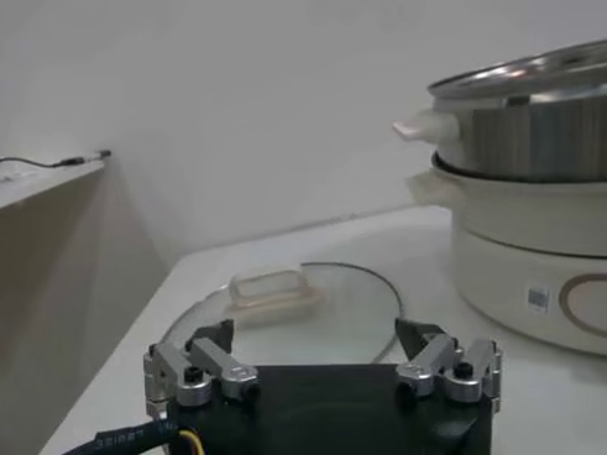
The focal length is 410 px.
Give me the direct distance from the surface at (391, 268) to the lid at (303, 298). Measure in centimetres. A rough figure will do. Number only.
=> 15
The surface at (46, 344) vs the lid at (303, 298): is the first one farther from the camera?
=> Yes.
Depth to the surface at (590, 99), please. Measure in centimetres. A rough figure will do. Number only.
=> 25
What depth would a depth sensor at the camera report for the surface at (456, 134) in centimetres? A rough figure will do. Number only.
=> 34
Depth check: which is nearer the camera, the surface at (121, 157) or the surface at (497, 223)?
=> surface at (497, 223)
